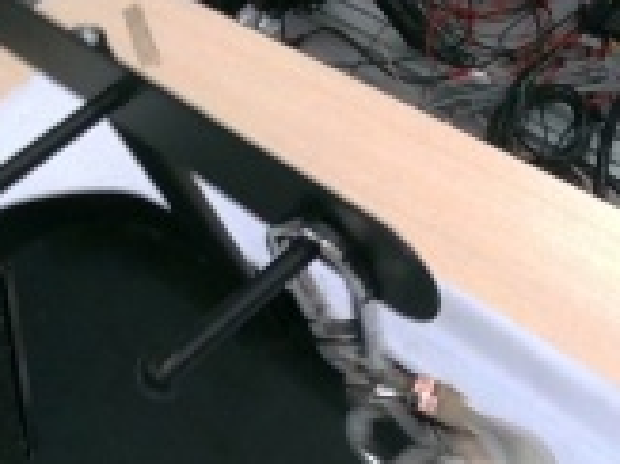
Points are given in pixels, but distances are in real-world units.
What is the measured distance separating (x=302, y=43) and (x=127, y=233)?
42.67 inches

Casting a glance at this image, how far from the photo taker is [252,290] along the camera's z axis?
14.4 cm

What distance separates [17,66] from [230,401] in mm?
314

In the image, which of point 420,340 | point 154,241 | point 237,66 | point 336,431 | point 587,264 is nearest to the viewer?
point 336,431

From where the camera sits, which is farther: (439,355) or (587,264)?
(587,264)

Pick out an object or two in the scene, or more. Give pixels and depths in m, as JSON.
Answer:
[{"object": "black rack", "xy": [100, 55], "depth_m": 0.174}]

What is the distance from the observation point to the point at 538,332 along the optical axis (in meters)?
0.350

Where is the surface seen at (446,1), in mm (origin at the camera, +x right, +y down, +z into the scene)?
(230, -385, 1395)

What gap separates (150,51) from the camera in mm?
521

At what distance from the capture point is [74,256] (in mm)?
400

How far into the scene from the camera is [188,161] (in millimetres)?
176

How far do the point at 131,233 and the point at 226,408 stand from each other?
0.364ft

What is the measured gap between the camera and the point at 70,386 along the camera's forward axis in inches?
14.06

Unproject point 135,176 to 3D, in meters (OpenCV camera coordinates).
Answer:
(-0.091, -0.028, 0.434)

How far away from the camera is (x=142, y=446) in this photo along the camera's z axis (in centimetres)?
33.1

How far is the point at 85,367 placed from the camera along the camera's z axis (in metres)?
0.361

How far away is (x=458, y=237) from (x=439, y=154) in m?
0.053
